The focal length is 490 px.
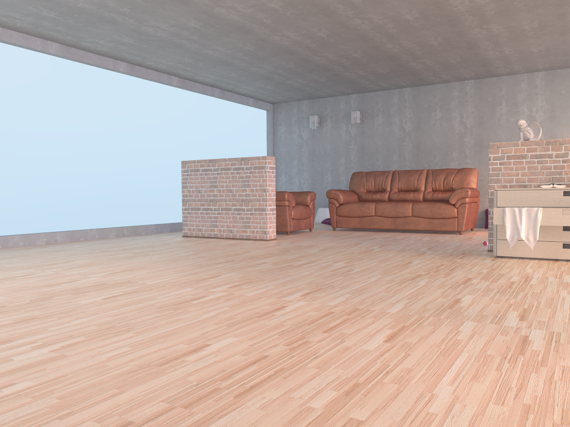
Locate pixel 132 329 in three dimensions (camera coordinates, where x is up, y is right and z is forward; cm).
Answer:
(-50, -66, 213)

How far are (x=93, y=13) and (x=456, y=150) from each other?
237 inches

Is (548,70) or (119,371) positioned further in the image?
(548,70)

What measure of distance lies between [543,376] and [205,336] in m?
1.23

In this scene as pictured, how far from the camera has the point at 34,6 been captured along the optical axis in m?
4.92

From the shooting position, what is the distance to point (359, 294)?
2.83m

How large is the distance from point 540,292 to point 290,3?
3.56 m

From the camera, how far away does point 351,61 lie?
7070 millimetres

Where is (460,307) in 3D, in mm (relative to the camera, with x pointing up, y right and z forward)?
(-473, 878, 2475)

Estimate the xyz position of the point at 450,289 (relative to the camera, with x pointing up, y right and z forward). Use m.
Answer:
(-0.45, 0.99, 2.95)

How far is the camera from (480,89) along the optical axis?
8.21 metres

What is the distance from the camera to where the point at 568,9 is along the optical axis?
201 inches

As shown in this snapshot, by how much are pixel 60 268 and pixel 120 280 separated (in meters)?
0.88

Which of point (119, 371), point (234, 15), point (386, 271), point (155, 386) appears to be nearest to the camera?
point (155, 386)

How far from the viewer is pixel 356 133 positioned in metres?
9.38

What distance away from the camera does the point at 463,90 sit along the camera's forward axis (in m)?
8.34

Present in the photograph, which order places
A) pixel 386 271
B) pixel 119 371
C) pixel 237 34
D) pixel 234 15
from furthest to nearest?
1. pixel 237 34
2. pixel 234 15
3. pixel 386 271
4. pixel 119 371

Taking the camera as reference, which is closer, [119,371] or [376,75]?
[119,371]

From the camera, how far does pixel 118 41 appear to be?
606cm

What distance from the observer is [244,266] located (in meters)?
3.97

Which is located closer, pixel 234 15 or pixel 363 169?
pixel 234 15

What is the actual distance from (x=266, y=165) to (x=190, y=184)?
1268 mm

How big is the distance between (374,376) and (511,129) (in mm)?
7509
